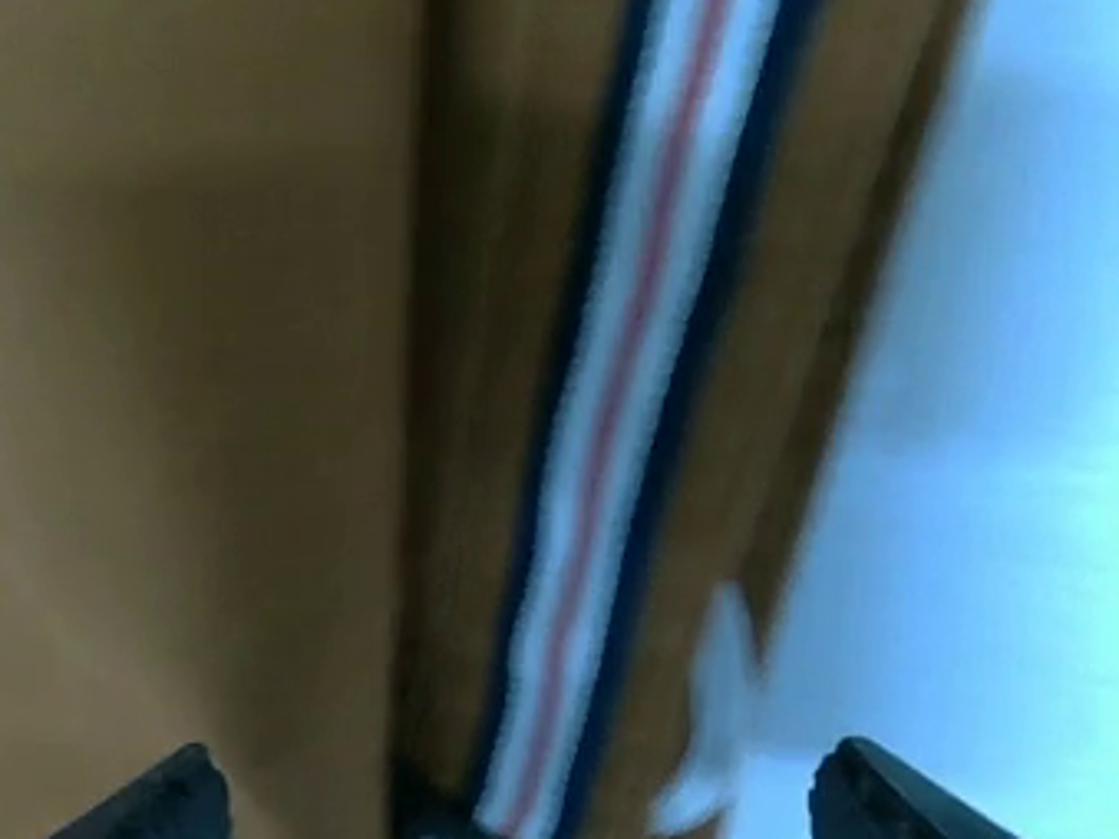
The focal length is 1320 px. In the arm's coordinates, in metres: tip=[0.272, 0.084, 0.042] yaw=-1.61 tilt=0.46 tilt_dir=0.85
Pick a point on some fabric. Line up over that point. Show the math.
Fabric: pixel (120, 262)
Where the gripper would land: (615, 561)
Error right in the picture: about -0.046 m
Error up in the picture: about 0.052 m
Picture right, in the arm's axes = (cos(yaw), sin(yaw)) = (cos(-1.61), sin(-1.61)) = (-0.039, -0.999)
Picture up, in the arm's axes = (-sin(yaw), cos(yaw)) = (0.999, -0.039)
Move = error right * picture right + error up * picture up = -0.046 * (-0.039, -0.999) + 0.052 * (0.999, -0.039) = (0.054, 0.044) m
Goal = tip + move = (0.272, 0.084) + (0.054, 0.044) = (0.326, 0.128) m
Distance to move = sqrt(0.054^2 + 0.044^2) = 0.070 m
Lined up before moving (within 0.02 m)? 0.070 >= 0.02, so no
